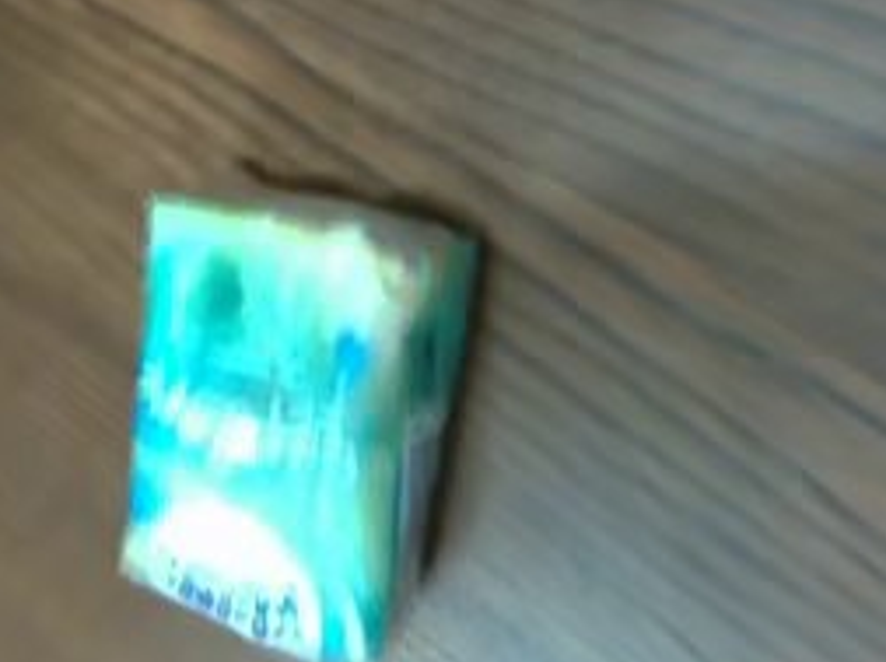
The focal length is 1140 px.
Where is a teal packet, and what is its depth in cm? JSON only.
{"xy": [302, 285], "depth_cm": 18.0}
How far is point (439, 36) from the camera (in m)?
0.190
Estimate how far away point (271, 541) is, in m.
0.190
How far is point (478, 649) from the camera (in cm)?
21.1
